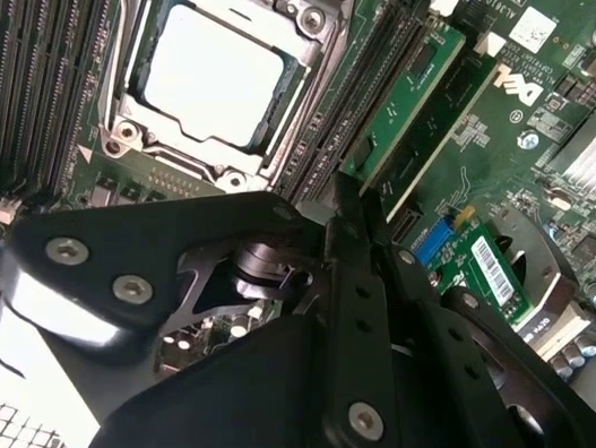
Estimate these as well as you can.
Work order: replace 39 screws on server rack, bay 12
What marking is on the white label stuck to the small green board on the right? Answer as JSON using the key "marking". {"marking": "barcode"}
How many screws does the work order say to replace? The work order says to replace 39 screws.
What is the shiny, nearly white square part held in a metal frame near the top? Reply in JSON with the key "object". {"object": "computer processor"}
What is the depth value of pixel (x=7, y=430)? 198 mm.
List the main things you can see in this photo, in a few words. Circuit board, processor, memory modules, black gripper, screws
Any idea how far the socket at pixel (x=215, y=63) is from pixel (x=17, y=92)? 81 mm.
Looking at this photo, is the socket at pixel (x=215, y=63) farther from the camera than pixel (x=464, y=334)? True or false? True.
